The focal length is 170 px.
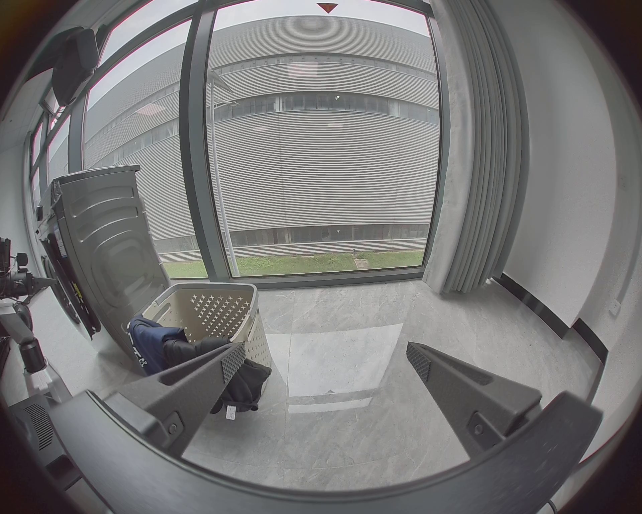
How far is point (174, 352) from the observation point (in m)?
0.324

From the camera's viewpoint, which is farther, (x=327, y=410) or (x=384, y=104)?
(x=384, y=104)

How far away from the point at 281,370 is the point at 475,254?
1.201 m

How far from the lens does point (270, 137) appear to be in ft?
2.675

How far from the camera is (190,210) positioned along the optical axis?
783mm

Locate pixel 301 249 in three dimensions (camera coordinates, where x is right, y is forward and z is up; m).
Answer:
(-0.131, 1.117, 0.046)

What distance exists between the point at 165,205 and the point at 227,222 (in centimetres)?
47.3

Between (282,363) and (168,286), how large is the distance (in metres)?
0.669

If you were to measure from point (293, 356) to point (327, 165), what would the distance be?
97.4 cm

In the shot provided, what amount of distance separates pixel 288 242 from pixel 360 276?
0.523 metres

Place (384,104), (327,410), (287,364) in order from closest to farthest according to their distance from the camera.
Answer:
1. (327,410)
2. (287,364)
3. (384,104)

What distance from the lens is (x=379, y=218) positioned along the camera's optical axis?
1.066 m

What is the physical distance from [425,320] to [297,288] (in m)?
0.788

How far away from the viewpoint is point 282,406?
1.562 ft

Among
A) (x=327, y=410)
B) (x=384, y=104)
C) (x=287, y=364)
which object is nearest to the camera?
(x=327, y=410)

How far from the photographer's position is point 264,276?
1.167m

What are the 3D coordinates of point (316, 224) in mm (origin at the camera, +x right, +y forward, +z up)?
(-30, 1053, 199)

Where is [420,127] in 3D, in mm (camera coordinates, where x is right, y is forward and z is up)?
(611, 827, 796)

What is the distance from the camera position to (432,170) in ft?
3.107

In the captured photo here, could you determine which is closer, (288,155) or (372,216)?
(288,155)

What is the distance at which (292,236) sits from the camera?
1.074 meters

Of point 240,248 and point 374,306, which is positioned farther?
point 240,248
